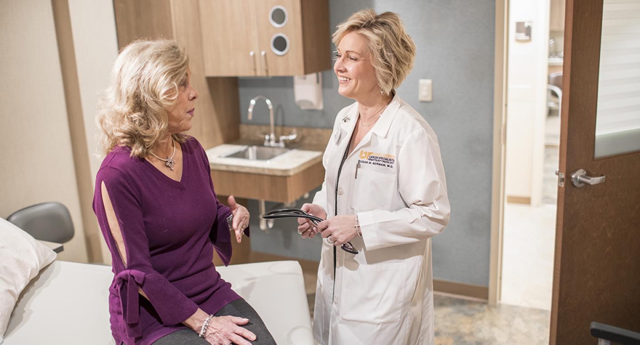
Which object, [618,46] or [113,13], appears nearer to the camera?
[618,46]

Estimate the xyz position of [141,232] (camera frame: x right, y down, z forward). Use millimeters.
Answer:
(-468, 157, 1458)

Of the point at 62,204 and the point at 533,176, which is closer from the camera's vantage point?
the point at 62,204

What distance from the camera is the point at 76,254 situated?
296 centimetres

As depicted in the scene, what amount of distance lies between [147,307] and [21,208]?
1.38 m

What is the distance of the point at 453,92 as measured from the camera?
305 centimetres

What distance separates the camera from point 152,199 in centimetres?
150

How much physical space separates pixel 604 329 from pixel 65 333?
165 centimetres

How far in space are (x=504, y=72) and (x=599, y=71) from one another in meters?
0.77

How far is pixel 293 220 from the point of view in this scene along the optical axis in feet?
12.1

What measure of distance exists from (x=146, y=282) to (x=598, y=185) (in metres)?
1.76

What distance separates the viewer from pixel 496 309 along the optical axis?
10.4 feet

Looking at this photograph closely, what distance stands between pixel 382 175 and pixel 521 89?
3267 millimetres

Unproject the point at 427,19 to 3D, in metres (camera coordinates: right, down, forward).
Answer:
(0.58, -0.83, 3.02)

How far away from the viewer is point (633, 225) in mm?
2340

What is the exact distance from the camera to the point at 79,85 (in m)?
2.77

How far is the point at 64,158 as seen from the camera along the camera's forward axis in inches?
111

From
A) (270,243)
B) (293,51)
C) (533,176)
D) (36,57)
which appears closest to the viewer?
(36,57)

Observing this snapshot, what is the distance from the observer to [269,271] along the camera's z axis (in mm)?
2156

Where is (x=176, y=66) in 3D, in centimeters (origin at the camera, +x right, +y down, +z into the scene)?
(-40, -29, 153)

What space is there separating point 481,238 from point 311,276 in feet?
3.71

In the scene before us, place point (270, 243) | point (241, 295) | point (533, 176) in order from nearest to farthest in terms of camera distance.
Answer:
1. point (241, 295)
2. point (270, 243)
3. point (533, 176)

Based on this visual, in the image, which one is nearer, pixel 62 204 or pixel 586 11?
pixel 586 11
